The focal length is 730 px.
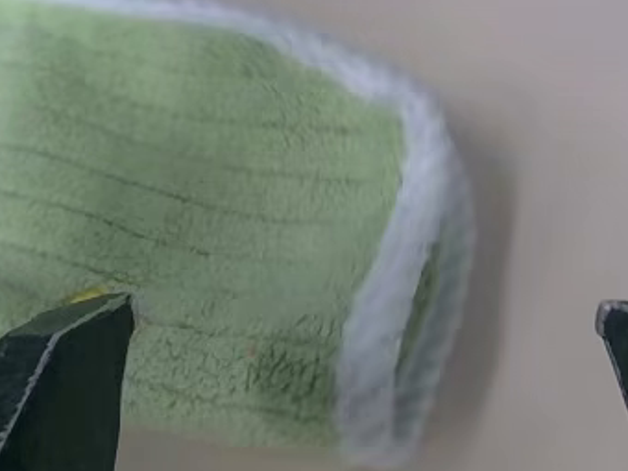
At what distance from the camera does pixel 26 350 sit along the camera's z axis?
0.237 ft

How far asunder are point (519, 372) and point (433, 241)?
0.036 metres

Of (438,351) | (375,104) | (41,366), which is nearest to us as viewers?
(41,366)

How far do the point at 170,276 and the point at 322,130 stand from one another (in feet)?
0.178

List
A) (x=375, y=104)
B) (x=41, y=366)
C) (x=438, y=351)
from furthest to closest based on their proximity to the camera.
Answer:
1. (x=375, y=104)
2. (x=438, y=351)
3. (x=41, y=366)

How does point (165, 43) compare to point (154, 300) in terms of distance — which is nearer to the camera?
point (154, 300)

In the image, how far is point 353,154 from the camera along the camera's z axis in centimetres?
18.6

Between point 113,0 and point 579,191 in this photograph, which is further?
point 113,0

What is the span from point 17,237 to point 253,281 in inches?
2.50

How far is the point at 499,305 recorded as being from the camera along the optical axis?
0.163 m

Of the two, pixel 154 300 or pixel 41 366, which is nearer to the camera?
pixel 41 366

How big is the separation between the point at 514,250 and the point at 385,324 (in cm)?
3.6

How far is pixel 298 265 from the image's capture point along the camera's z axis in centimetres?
17.2

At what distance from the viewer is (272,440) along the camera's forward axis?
15.2cm

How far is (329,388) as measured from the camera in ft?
0.513

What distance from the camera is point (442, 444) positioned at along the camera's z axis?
0.150m

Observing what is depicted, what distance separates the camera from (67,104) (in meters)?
0.204

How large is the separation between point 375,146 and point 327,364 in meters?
0.059

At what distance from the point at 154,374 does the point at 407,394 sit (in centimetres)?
5.5

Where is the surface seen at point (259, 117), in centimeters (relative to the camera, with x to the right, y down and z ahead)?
(-1.4, -3.1, 19.5)

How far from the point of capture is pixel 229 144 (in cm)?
19.1

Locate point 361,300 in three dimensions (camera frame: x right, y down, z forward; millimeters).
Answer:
(11, 15, 166)

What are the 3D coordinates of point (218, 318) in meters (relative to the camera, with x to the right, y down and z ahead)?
(-0.022, 0.019, 0.167)
